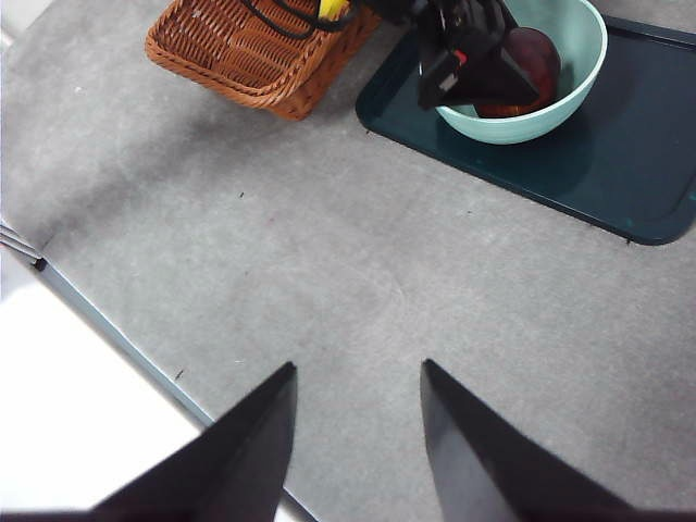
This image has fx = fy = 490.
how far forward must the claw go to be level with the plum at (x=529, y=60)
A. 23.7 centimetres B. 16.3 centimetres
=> A. 23.7 centimetres
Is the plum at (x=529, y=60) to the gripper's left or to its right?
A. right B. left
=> A. right
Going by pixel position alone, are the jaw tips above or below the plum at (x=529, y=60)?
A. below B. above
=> A. below
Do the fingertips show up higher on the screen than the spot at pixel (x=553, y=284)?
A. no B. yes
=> A. no
